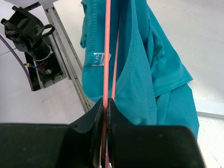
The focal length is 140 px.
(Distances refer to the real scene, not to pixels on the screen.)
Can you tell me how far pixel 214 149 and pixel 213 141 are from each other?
15 millimetres

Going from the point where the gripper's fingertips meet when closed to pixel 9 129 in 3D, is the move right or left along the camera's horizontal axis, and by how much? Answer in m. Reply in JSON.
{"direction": "left", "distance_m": 0.019}

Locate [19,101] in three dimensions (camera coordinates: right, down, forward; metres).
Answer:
(-0.272, 0.044, 0.400)

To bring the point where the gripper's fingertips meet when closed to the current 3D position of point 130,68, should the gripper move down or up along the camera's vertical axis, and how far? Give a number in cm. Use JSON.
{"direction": "up", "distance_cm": 3.9}

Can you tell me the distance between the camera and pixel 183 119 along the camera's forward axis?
0.925ft

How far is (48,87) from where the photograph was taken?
403 millimetres

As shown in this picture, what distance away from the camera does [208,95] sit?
1.047 ft

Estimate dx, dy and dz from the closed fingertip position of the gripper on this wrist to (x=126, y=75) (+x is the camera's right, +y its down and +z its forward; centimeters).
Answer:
(2.5, -3.0, 2.4)

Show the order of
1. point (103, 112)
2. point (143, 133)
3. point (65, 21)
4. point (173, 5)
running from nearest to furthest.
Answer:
point (143, 133)
point (103, 112)
point (173, 5)
point (65, 21)

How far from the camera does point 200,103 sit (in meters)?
0.295

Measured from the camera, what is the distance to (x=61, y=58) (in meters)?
0.448

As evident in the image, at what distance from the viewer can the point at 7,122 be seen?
1.232 ft

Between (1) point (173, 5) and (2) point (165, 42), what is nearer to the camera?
(2) point (165, 42)

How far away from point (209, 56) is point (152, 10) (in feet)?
0.807

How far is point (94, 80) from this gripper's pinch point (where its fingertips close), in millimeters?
59

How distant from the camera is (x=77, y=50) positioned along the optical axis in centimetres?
45.0

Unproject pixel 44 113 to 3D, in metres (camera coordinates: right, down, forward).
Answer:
(-0.184, 0.074, 0.368)

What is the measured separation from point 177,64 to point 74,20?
406 millimetres

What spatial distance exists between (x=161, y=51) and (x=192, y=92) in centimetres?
12.5

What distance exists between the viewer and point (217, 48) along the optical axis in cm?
37.0

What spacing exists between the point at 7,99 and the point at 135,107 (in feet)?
1.330

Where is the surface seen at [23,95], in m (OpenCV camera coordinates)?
(-0.265, 0.029, 0.406)

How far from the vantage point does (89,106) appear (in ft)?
1.186

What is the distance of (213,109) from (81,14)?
52.7cm

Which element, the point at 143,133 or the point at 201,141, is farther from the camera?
the point at 201,141

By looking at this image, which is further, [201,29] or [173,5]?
[173,5]

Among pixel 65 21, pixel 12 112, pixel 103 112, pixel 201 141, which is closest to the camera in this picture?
pixel 103 112
